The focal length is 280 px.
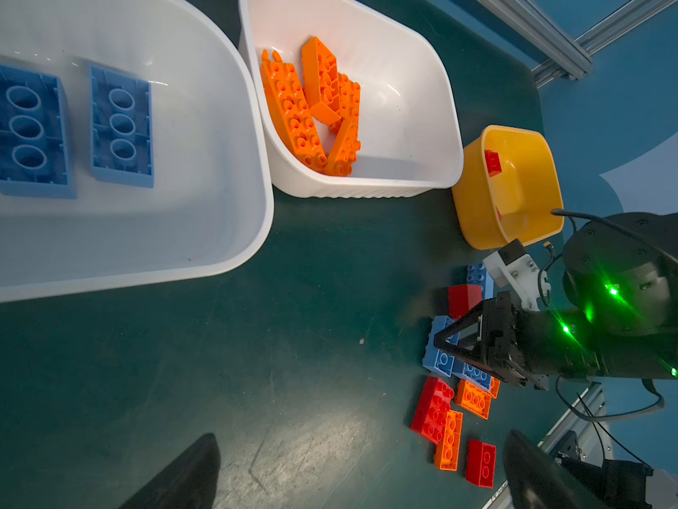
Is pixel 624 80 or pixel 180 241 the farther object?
pixel 624 80

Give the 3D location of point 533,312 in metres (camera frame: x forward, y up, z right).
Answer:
(0.262, -0.054, 0.192)

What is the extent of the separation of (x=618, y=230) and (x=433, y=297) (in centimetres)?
20.5

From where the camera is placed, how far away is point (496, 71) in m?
0.56

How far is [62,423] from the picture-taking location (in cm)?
18.0

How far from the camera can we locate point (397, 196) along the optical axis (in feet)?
1.16

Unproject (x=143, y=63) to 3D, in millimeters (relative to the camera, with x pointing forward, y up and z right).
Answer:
(221, 126, -137)

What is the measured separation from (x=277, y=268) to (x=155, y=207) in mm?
98

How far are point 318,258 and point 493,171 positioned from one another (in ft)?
1.14

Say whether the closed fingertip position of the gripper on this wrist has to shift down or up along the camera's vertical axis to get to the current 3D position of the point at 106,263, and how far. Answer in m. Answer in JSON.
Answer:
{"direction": "up", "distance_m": 0.050}

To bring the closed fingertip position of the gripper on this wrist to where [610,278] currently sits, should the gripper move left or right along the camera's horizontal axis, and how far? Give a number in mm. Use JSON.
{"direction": "right", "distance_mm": 173}

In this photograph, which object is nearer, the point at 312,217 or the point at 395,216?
the point at 312,217

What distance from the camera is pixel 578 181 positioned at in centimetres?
63.4

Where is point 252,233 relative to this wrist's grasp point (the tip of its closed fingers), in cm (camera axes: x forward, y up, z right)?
(10.4, 6.8, -6.5)

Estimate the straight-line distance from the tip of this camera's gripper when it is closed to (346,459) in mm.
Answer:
217

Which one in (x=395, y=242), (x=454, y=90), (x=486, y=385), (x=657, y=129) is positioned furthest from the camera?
(x=657, y=129)

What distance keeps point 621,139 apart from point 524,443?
789 millimetres

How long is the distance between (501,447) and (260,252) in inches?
17.11

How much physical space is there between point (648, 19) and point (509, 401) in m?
0.73

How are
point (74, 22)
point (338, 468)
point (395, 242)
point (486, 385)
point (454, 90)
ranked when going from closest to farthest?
point (74, 22) → point (338, 468) → point (395, 242) → point (486, 385) → point (454, 90)

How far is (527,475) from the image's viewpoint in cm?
7.2

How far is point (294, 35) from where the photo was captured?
0.29 meters

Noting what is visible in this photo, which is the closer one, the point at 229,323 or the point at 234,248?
the point at 234,248

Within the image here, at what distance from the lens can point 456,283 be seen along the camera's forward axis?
389 mm

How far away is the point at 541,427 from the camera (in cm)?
45.7

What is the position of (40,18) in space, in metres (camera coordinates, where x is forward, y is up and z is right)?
(0.185, 0.126, -0.169)

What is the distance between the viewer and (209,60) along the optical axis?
0.21m
